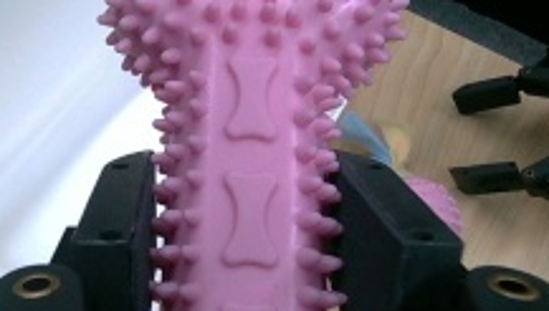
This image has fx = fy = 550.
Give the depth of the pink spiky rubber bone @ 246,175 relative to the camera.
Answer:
Around 89 mm
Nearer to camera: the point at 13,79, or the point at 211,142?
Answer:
The point at 211,142
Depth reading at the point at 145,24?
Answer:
Around 101 mm
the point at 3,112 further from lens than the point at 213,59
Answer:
Yes
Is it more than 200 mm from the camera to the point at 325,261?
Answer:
No
